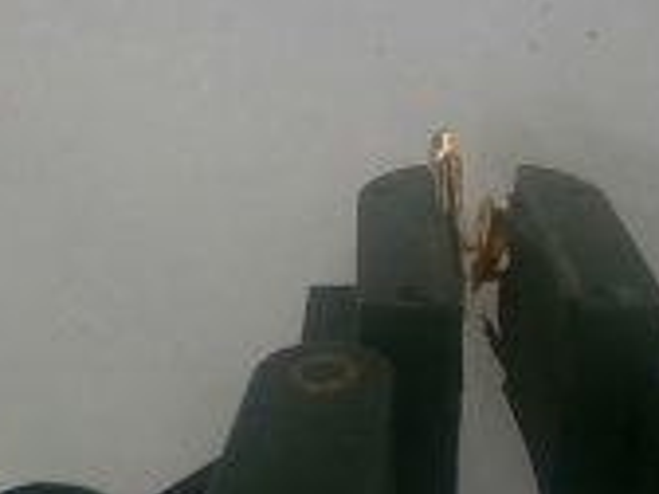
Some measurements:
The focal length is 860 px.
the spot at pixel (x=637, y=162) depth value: 0.12 meters
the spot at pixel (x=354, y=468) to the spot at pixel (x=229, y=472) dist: 0.01 meters
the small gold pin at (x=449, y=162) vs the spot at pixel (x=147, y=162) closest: the small gold pin at (x=449, y=162)
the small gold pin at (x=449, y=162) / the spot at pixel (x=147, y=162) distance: 0.06 meters
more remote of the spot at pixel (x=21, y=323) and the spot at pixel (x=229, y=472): the spot at pixel (x=21, y=323)
